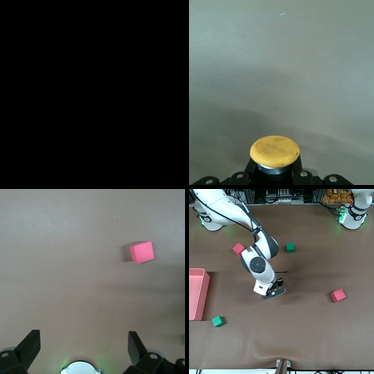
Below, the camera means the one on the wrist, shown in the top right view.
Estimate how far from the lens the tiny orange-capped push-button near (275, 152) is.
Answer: 12.4 centimetres.
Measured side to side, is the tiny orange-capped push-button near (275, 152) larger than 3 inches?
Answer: Nope.
